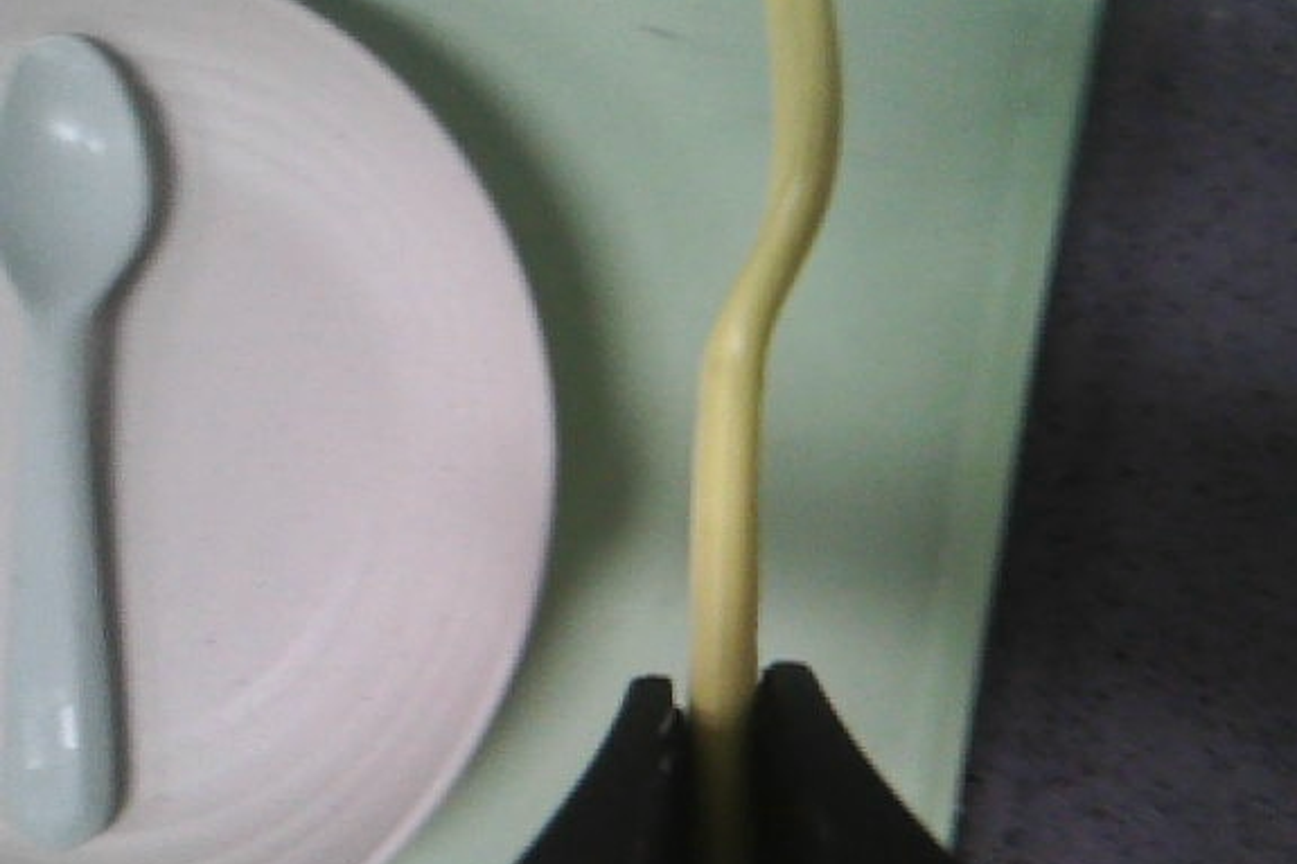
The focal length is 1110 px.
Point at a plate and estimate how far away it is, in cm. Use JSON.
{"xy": [332, 391], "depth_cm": 22.2}
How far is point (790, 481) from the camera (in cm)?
21.9
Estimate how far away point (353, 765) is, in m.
0.215
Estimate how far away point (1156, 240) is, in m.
0.216
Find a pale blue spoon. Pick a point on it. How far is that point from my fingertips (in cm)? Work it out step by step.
Where the fingertips would meet: pixel (743, 758), depth ≈ 11.7 cm
Pale blue spoon: pixel (77, 181), depth ≈ 21.8 cm
Ahead = object depth − fingertip depth = 21.8 − 11.7 = 10.1 cm
Right of the fingertips ≈ -12.7 cm
Down from the fingertips ≈ -8.5 cm
Total distance = √(ahead² + right² + down²) = √(10.1² + (-12.7)² + (-8.5)²) = 18.3 cm
